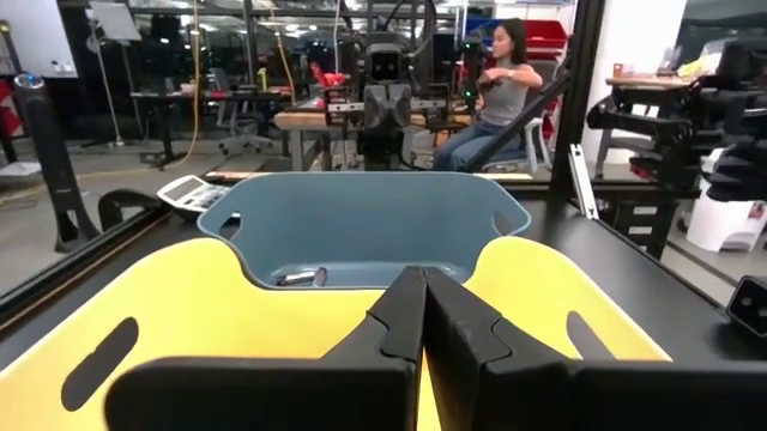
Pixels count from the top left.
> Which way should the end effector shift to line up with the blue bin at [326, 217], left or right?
Left
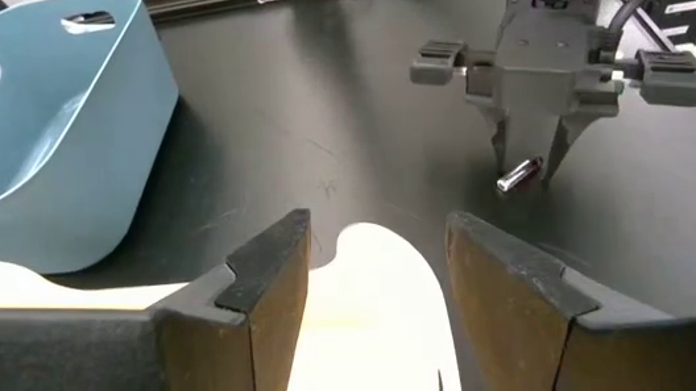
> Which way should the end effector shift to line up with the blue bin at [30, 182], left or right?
Left
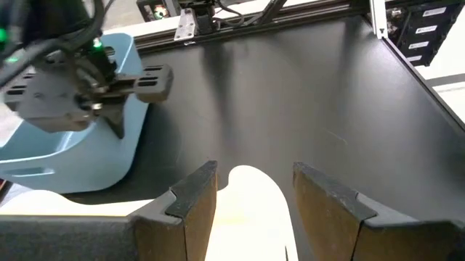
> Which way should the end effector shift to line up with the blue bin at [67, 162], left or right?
Left
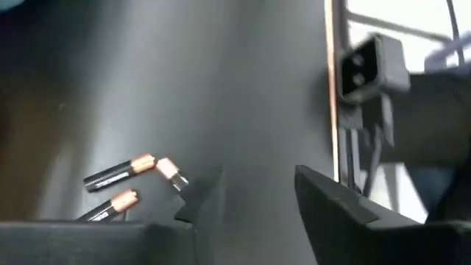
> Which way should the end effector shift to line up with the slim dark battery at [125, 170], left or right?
Left
